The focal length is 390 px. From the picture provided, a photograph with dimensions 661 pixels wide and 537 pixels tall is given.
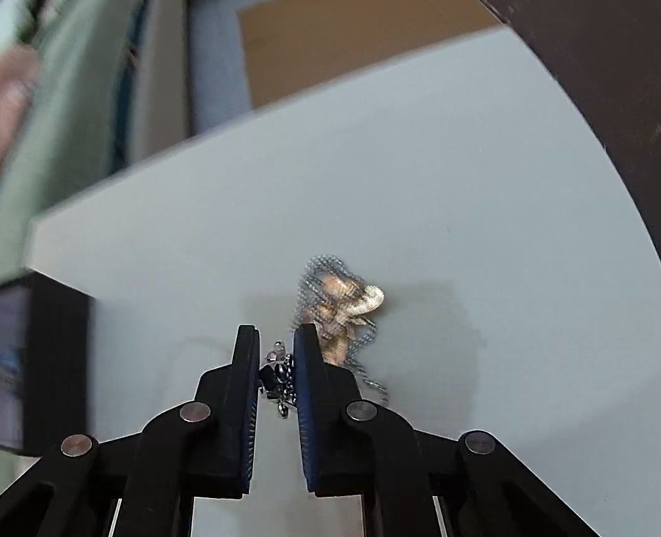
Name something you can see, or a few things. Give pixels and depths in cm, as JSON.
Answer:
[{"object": "white table", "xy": [456, 159], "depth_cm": 19.9}]

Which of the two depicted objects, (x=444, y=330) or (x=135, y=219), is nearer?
(x=444, y=330)

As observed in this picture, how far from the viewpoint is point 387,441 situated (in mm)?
72

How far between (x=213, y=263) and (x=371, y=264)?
0.094 metres

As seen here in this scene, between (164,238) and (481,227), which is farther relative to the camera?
(164,238)

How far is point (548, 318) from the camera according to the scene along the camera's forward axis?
0.160 metres

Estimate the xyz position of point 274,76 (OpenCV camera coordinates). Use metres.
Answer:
(-0.133, -0.491, 0.898)

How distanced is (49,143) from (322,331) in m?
0.428

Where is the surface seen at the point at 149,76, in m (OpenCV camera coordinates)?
(-0.363, -0.395, 0.662)

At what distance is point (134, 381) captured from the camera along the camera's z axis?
0.212 meters

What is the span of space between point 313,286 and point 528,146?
141 mm

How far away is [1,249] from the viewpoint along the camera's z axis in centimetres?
31.2

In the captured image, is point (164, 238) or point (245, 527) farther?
point (164, 238)

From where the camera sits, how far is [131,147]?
55.3 cm

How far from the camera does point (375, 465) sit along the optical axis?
67 millimetres

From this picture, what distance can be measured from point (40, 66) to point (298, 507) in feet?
2.429

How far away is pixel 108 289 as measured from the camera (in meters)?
0.242

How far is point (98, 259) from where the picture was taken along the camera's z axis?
254 mm
